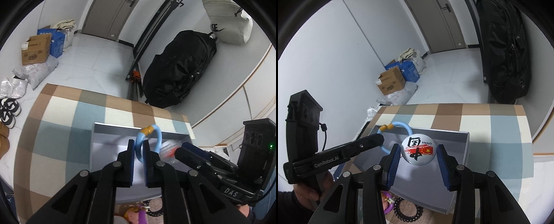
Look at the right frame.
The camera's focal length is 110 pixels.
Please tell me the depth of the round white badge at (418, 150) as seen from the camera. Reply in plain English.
The z-distance from the camera to the round white badge at (418, 150) is 11.4 cm.
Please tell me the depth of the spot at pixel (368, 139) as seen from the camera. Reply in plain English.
The z-distance from the camera to the spot at pixel (368, 139) is 13.8 cm.
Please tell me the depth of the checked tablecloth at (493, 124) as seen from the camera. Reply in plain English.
The z-distance from the camera to the checked tablecloth at (493, 124) is 16.5 cm.
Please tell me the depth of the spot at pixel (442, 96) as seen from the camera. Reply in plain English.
The z-distance from the camera to the spot at pixel (442, 96) is 96.2 cm.
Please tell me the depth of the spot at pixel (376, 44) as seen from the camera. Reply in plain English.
The z-distance from the camera to the spot at pixel (376, 44) is 102.3 cm.
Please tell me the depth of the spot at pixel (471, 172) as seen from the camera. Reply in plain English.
The z-distance from the camera to the spot at pixel (471, 172) is 6.6 cm.
